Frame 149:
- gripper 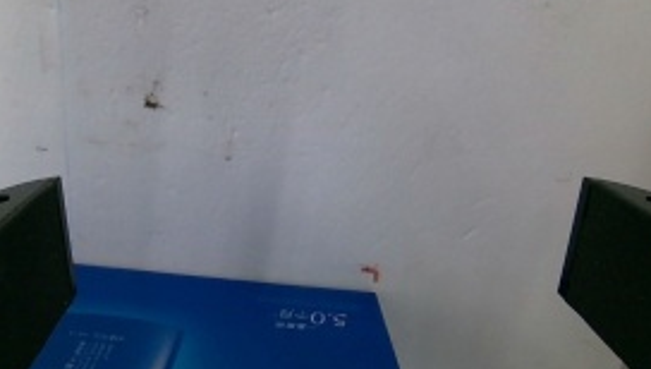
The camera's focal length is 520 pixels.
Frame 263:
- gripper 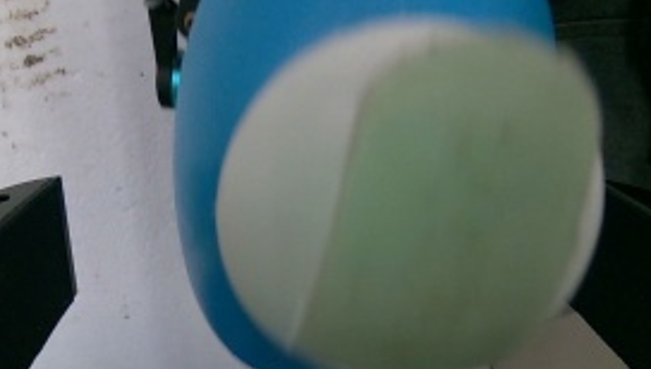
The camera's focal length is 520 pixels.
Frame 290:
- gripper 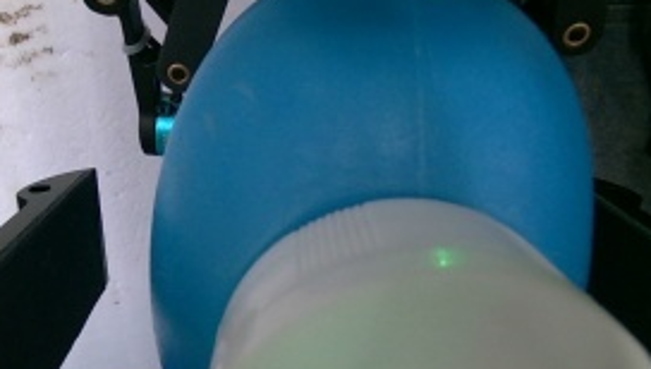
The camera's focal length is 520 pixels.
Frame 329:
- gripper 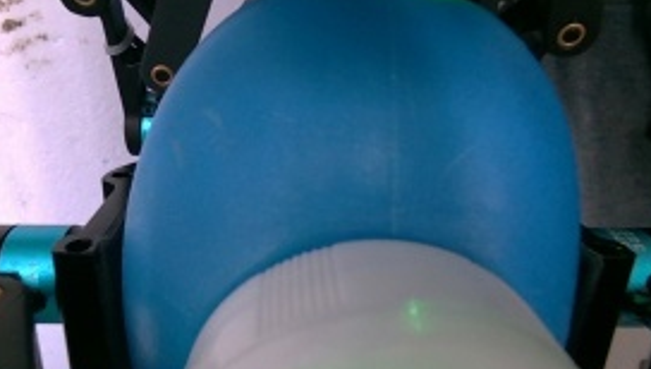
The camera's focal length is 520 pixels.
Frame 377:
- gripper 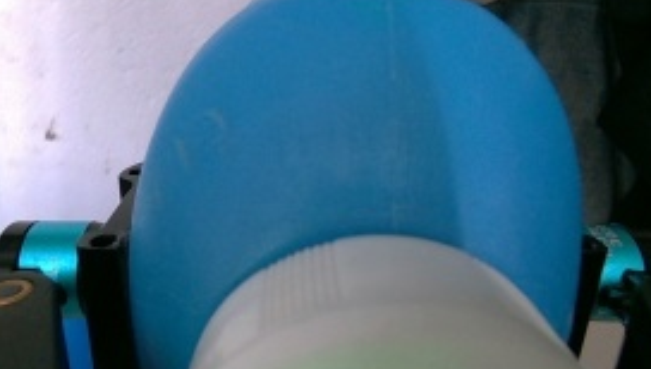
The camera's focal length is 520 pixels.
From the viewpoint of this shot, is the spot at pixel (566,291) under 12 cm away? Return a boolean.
True
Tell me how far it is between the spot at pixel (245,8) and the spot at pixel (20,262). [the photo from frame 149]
Just about 16.9 cm.
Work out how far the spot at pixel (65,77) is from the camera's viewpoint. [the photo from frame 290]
I'd say 26.3 cm.
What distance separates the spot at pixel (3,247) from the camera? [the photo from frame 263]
Close to 7.3 cm.
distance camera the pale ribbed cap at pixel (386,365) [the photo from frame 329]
The depth is 5.4 cm.
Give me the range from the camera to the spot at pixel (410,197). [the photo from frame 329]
Approximately 7.8 cm.
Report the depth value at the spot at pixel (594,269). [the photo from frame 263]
It's 9.6 cm away.
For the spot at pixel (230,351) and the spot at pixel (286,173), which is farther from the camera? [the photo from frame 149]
The spot at pixel (286,173) is further away.
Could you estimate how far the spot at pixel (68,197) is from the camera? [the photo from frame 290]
I'd estimate 8.3 cm.
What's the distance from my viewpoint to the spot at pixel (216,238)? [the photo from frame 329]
Roughly 7.7 cm from the viewpoint.
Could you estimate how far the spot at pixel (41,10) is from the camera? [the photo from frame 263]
26.1 cm or so.
